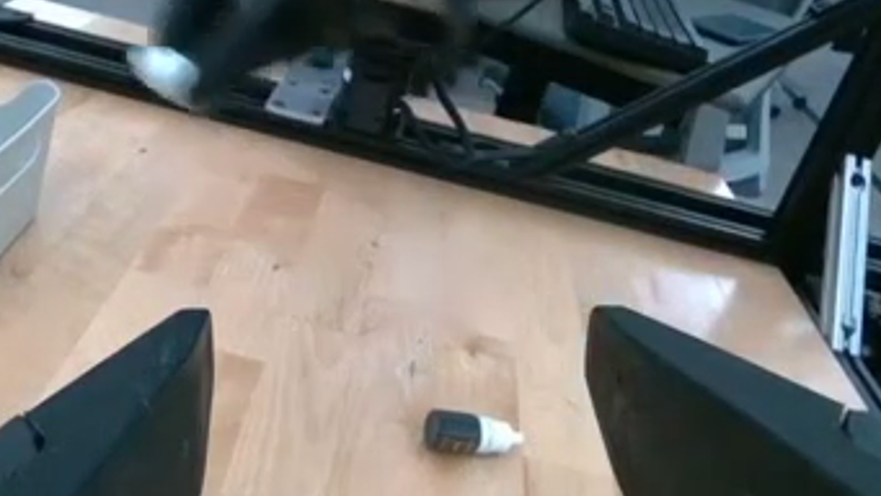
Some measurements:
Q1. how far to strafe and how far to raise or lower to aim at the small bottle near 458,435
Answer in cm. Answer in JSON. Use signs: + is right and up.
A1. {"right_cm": 5.7, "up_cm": -19.9}

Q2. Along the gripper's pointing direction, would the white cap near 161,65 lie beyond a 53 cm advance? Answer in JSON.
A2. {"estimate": false}

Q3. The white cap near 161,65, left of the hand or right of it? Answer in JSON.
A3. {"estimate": "left"}

